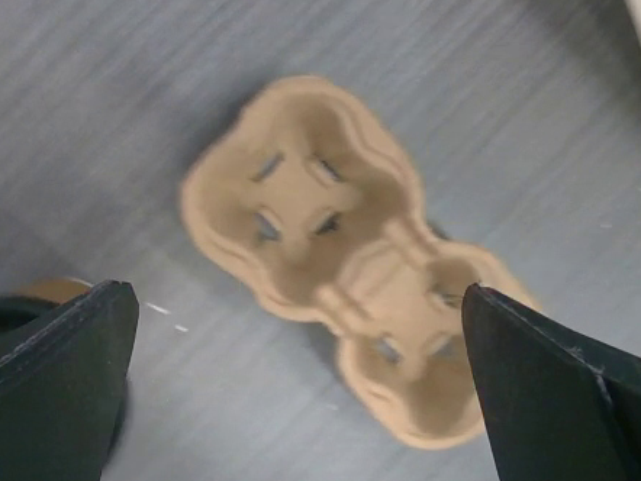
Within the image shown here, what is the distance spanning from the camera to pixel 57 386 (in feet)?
0.336

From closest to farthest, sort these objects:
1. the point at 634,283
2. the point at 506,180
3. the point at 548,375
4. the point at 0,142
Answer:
the point at 548,375
the point at 0,142
the point at 506,180
the point at 634,283

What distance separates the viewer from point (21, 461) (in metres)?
0.090

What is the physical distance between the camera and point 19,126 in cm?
28.3

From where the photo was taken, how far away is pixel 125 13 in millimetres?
283

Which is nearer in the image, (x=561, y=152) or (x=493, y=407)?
(x=493, y=407)

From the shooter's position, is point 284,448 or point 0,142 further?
point 284,448

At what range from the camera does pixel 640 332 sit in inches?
14.85

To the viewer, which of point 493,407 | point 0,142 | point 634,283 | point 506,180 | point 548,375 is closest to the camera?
point 548,375

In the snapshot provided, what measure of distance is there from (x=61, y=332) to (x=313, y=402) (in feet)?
0.827

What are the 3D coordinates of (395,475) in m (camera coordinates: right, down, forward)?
(0.047, 0.148, 0.361)

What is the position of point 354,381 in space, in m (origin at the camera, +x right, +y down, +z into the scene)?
(0.017, 0.072, 0.293)

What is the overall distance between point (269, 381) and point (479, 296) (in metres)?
0.216

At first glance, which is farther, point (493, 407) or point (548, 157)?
point (548, 157)

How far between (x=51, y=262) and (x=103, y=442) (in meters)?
0.198

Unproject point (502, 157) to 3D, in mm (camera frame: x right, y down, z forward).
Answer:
(107, -49, 336)

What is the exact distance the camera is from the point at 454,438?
12.37 inches

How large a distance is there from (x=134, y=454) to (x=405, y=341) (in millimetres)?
170

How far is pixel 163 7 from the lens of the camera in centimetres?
28.6

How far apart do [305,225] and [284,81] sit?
8.6cm

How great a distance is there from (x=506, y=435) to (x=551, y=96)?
0.875ft

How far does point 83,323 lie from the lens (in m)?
0.114

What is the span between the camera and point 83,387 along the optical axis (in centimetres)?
11.5
